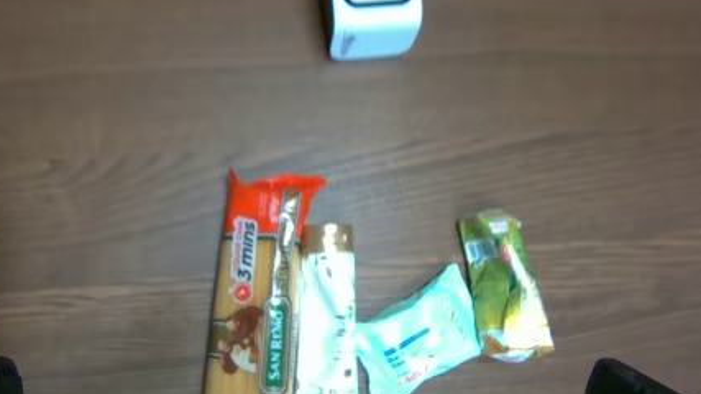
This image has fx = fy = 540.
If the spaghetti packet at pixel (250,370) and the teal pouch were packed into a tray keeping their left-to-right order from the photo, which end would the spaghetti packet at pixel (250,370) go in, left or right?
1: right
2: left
2
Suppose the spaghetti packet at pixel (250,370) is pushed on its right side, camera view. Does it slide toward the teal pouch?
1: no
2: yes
1
